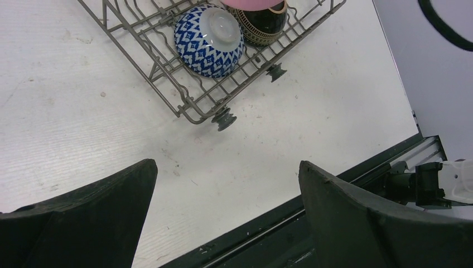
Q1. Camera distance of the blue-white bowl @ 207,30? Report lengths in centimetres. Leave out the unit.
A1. 34.1

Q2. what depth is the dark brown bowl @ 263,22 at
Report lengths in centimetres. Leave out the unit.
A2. 40.4

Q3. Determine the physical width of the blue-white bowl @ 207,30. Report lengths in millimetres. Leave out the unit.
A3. 104

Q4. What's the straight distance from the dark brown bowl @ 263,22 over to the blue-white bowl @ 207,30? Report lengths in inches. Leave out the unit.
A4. 4.5

